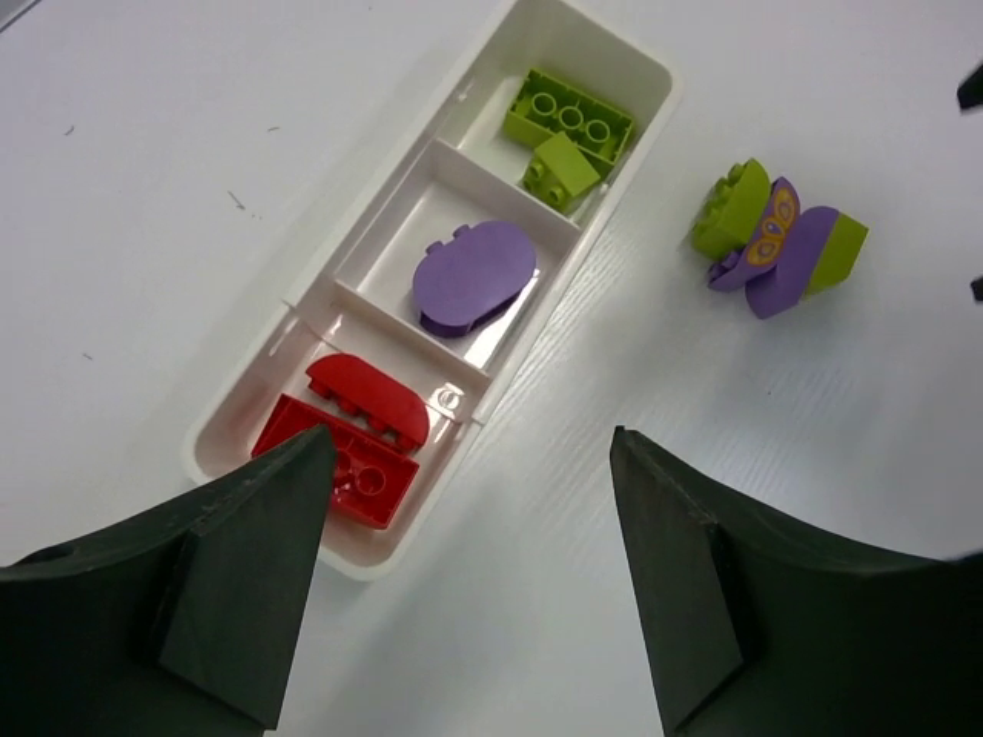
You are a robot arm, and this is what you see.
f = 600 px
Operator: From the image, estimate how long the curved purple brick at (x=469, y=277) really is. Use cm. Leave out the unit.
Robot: 6.3
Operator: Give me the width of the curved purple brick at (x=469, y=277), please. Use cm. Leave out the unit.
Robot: 4.1
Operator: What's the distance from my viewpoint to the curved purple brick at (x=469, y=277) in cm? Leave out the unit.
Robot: 28.6
